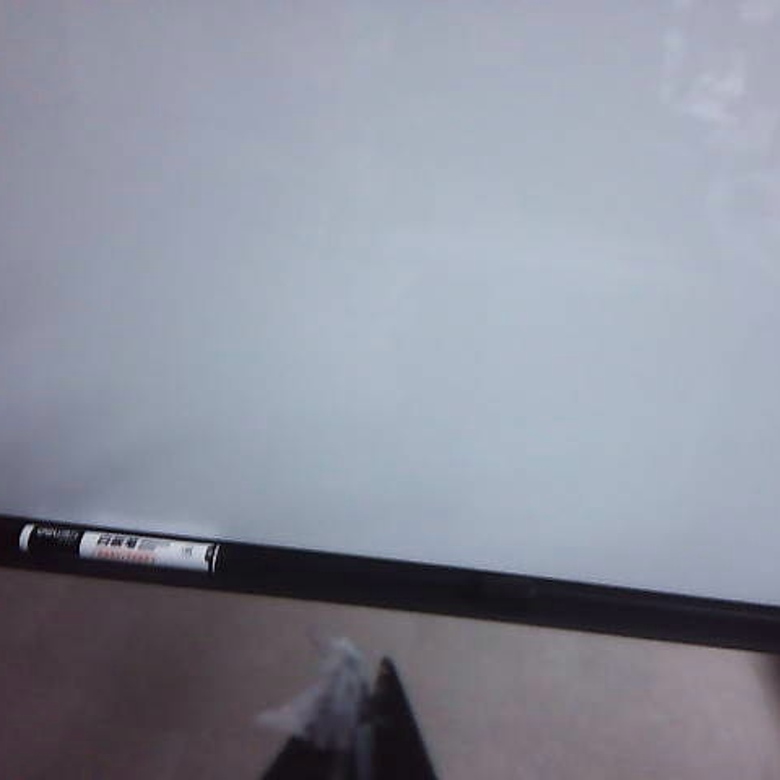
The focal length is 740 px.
What distance along the pointing axis separates the jaws from the small printed label @ (122, 551), in mm?
Answer: That'd be 285 mm.
Is the small printed label @ (122, 551) right of the gripper or left of it?
Answer: It's left for the small printed label @ (122, 551).
